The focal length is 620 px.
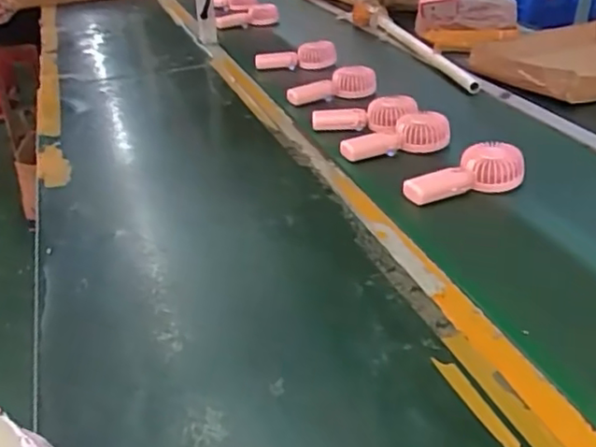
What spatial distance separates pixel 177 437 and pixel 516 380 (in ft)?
1.001

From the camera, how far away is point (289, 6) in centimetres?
204.0

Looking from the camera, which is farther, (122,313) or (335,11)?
(335,11)

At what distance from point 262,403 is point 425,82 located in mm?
1019

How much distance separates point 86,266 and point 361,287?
1.071 feet

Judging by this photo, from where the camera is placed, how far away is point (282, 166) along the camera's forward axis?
940 millimetres

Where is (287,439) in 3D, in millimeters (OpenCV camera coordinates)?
(-9, 180, 520)

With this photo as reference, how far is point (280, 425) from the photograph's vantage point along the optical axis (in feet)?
1.744

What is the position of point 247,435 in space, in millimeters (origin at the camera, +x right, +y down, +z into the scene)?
(-43, 177, 522)

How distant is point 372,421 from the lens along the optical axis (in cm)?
53.0

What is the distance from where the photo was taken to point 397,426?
0.524 meters

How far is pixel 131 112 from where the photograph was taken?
1.274 m

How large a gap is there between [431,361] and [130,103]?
0.955m

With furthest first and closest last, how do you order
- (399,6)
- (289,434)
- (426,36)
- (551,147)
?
(399,6), (426,36), (551,147), (289,434)

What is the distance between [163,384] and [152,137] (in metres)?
0.695

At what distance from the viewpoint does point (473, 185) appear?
880 mm

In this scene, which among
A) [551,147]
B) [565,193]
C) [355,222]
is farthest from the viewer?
[551,147]

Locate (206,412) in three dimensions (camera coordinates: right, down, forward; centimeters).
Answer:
(-7.9, 16.5, 54.3)

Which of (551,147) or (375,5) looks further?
(375,5)

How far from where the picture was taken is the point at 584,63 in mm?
1475

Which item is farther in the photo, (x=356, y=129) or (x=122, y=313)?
(x=356, y=129)

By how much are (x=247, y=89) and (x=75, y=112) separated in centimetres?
34.3

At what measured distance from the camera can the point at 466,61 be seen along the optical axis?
54.26 inches
